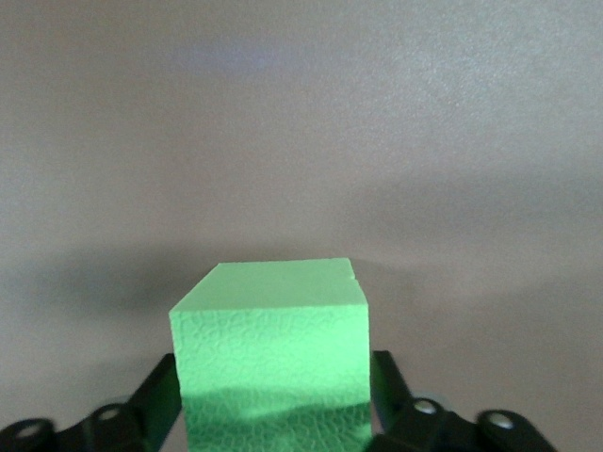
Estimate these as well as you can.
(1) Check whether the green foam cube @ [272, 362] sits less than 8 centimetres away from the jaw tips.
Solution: Yep.
